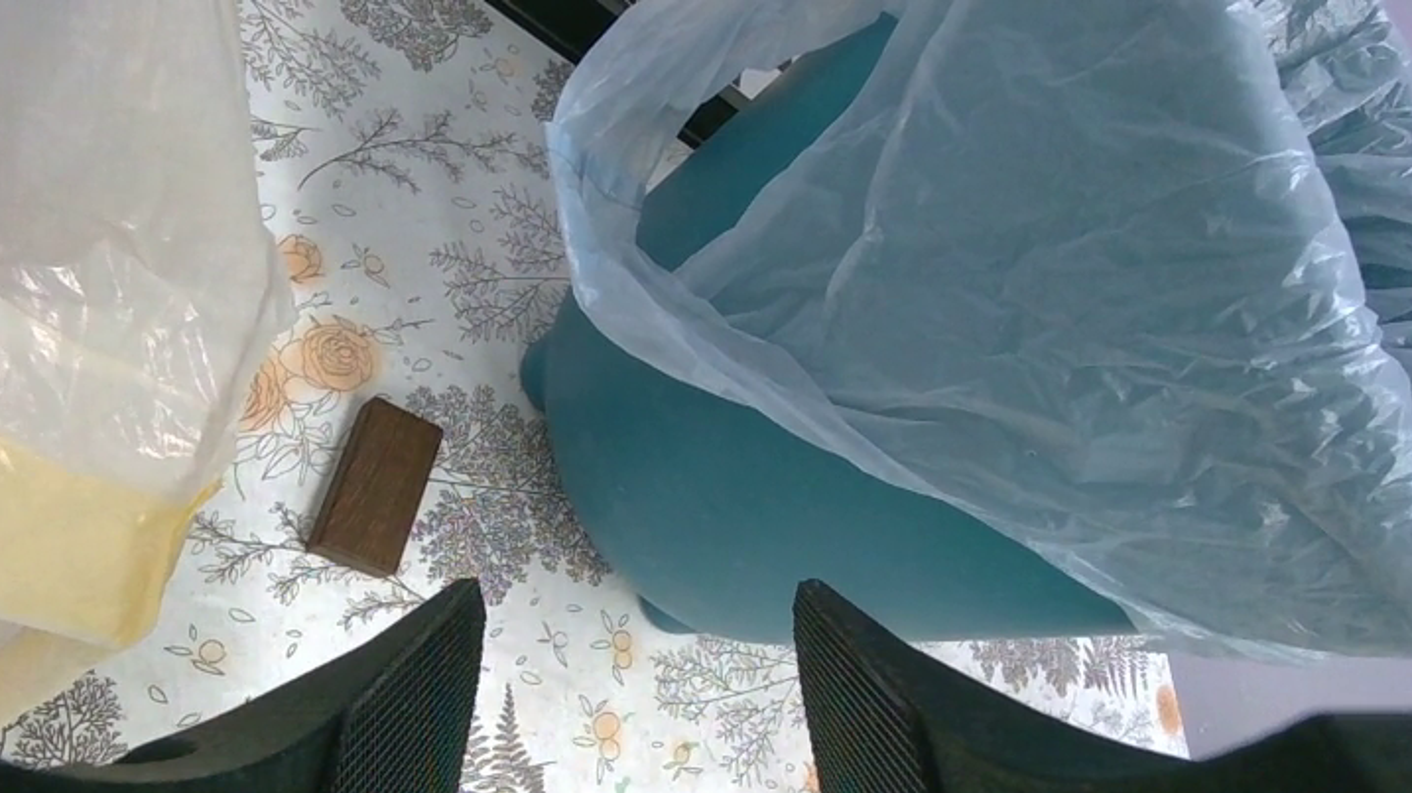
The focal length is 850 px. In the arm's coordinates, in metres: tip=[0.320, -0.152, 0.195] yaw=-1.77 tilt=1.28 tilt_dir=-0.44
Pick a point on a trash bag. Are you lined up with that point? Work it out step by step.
Trash bag: pixel (56, 313)
Going straight down, the gripper lands at: (310, 670)
Offset right in the image ≈ -0.091 m
Offset up in the image ≈ 0.034 m
Image right, in the arm's axes = (cos(yaw), sin(yaw)) = (cos(-1.77), sin(-1.77)) = (-0.198, -0.980)
Image up, in the arm's axes = (-sin(yaw), cos(yaw)) = (0.980, -0.198)
Move = offset right · image right + offset up · image up = -0.091 · (-0.198, -0.980) + 0.034 · (0.980, -0.198) = (0.051, 0.082) m
New position = tip + move = (0.320, -0.152) + (0.051, 0.082) = (0.371, -0.070) m
Distance to move = √(0.051² + 0.082²) = 0.097 m
Lined up (within 0.02 m)? 0.097 ≥ 0.02, so no
